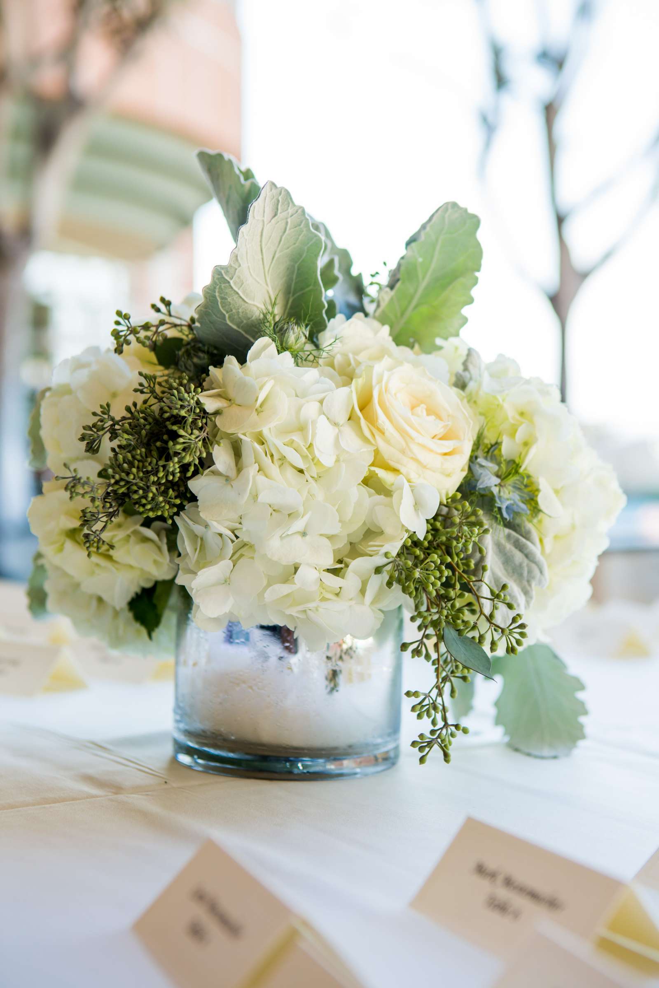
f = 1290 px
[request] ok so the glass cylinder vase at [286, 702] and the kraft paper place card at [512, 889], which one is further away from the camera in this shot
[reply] The glass cylinder vase.
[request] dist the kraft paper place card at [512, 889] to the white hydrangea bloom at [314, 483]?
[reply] 227 mm.
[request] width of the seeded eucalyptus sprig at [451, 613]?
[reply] 73 mm.
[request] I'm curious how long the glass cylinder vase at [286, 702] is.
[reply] 128 mm.
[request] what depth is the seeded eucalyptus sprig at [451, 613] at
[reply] 692 mm.
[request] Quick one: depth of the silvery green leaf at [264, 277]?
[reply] 706 mm.
